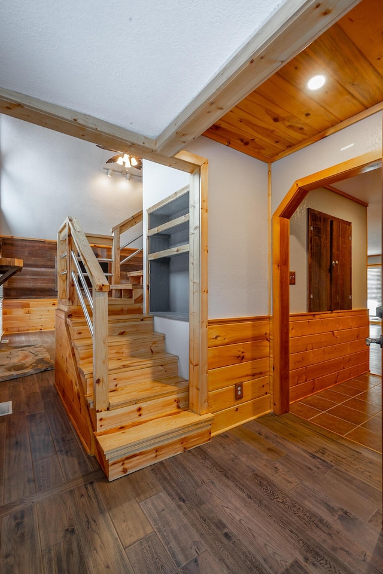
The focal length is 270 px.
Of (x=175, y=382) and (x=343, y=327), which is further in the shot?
(x=343, y=327)

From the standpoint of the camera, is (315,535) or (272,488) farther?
(272,488)

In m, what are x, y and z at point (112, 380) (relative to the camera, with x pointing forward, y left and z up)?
(2.03, 0.60, -0.71)

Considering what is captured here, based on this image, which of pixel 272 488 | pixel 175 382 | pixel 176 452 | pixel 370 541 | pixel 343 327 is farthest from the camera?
pixel 343 327

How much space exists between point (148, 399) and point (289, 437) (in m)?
1.15

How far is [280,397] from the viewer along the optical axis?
2.49 metres

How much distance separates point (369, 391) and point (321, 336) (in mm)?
840

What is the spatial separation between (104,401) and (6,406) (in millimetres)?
1572

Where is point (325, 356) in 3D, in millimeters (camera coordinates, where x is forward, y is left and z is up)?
(3176, -1590, -822)

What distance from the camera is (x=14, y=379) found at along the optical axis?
11.3ft

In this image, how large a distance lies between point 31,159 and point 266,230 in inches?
227

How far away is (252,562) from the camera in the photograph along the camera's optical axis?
3.77ft

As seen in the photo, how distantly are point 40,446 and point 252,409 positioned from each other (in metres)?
1.73

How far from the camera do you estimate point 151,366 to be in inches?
88.5

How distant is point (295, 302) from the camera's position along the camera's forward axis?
2.85 meters

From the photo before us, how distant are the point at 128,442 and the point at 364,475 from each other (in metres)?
1.51

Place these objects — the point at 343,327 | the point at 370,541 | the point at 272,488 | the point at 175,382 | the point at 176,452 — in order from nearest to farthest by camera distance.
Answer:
1. the point at 370,541
2. the point at 272,488
3. the point at 176,452
4. the point at 175,382
5. the point at 343,327

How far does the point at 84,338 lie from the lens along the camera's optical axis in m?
2.39

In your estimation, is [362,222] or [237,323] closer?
[237,323]

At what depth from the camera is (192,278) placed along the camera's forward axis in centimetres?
212

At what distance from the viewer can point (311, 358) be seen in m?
2.98

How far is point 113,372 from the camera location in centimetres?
206

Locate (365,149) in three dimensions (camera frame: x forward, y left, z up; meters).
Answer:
(1.88, -1.22, 0.97)
